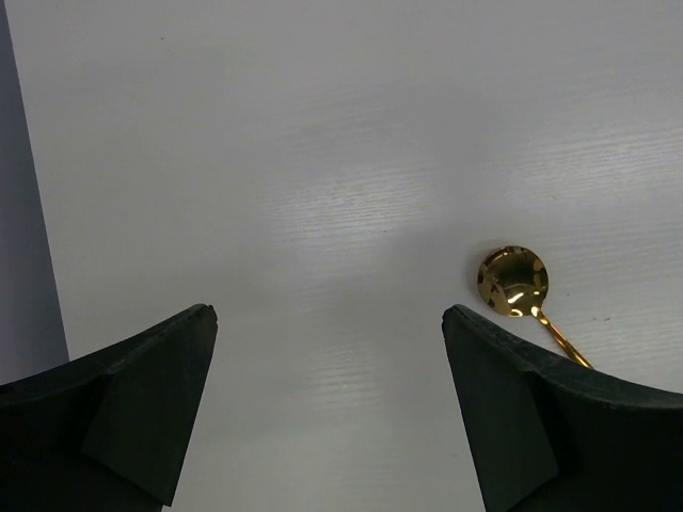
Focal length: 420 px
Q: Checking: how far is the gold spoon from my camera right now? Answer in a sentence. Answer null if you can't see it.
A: It's roughly 0.229 meters from the lens.
